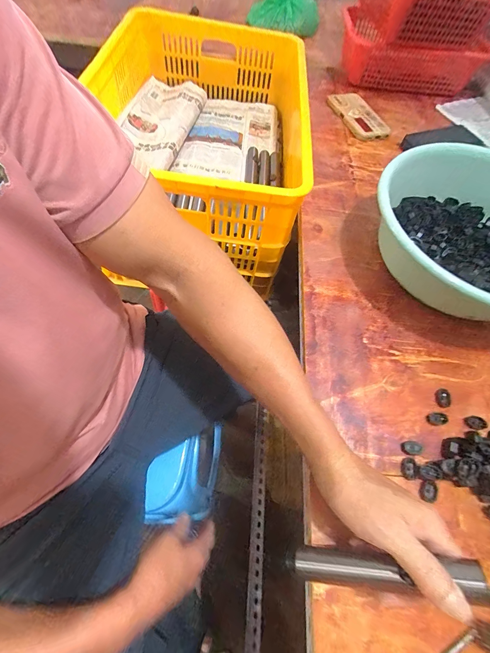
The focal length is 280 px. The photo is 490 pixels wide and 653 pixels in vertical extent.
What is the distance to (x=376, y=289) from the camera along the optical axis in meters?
0.423

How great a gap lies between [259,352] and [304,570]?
0.199 m

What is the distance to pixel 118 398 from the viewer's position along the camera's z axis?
0.374m

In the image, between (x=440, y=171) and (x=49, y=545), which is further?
(x=440, y=171)

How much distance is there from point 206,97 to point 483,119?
0.693 m

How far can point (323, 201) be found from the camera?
501 mm

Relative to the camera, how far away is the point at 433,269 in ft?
1.050

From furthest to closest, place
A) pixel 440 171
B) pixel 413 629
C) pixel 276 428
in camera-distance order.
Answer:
pixel 276 428 > pixel 440 171 > pixel 413 629

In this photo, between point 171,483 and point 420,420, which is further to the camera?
point 171,483

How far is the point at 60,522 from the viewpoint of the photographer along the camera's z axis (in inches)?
13.79

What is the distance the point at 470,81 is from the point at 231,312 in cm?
99.6

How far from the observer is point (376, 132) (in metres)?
0.599

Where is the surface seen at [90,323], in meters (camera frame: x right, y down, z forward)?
(-0.150, -0.003, 0.275)

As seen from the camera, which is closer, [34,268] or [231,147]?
[34,268]

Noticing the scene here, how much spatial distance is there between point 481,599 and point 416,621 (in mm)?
92

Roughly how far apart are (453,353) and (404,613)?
29.0 cm

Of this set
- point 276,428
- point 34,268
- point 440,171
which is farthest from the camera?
point 276,428

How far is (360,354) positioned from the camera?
0.375m

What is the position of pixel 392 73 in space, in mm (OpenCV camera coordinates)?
(394, -674, 755)

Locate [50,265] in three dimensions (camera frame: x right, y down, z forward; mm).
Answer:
(-153, -48, 223)

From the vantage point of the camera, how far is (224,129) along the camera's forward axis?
754 mm

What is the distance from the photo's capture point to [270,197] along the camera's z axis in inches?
17.16

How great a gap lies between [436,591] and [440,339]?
288 mm
